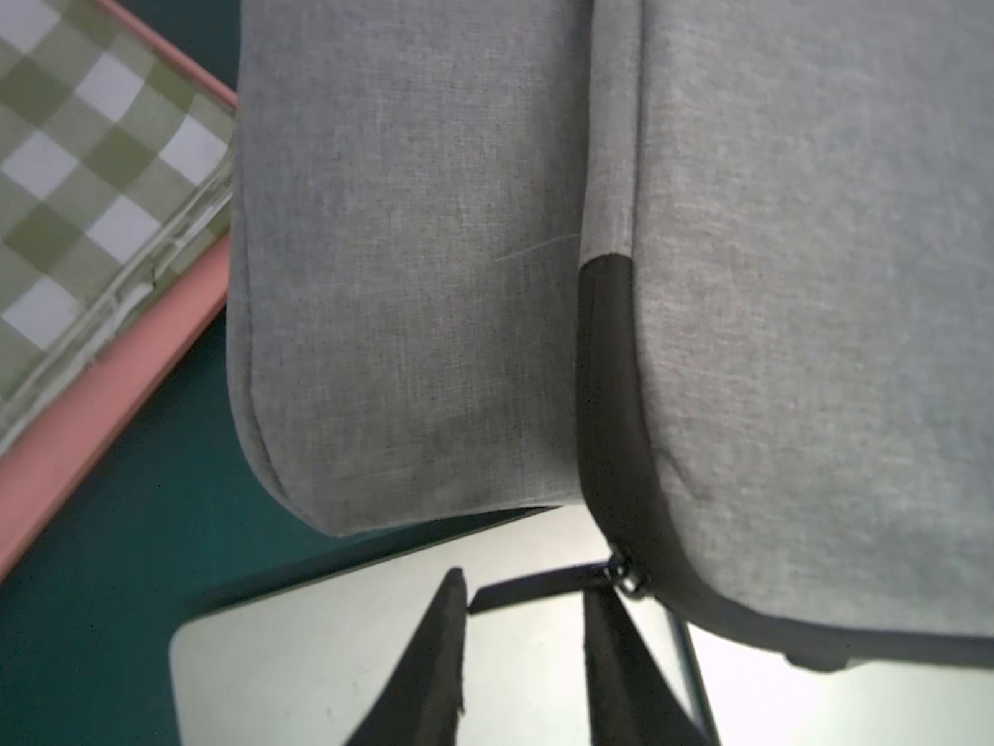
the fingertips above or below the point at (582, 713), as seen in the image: above
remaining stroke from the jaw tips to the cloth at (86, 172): 6 inches
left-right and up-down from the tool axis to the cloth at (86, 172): 8 inches left and 3 inches up
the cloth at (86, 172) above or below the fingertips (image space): above
